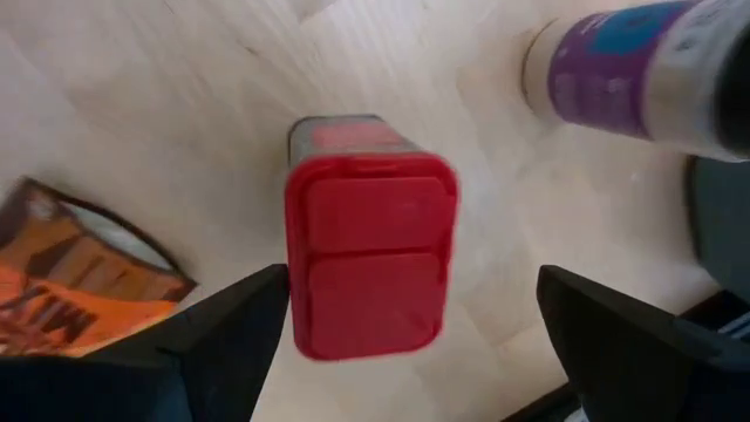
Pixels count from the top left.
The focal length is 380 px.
To carry something from the purple label at x=640, y=70 over to the orange printed packet at x=70, y=287, which direction in the camera image does the arm travel, right or left?
Left
To swap the purple label at x=640, y=70 and the orange printed packet at x=70, y=287, which way should someone at the camera slide the purple label at x=640, y=70, left or right?
Left
Taking the top-left corner as the origin, which would have the maximum y pixel coordinate, the orange printed packet at x=70, y=287 or the purple label at x=640, y=70?
The orange printed packet
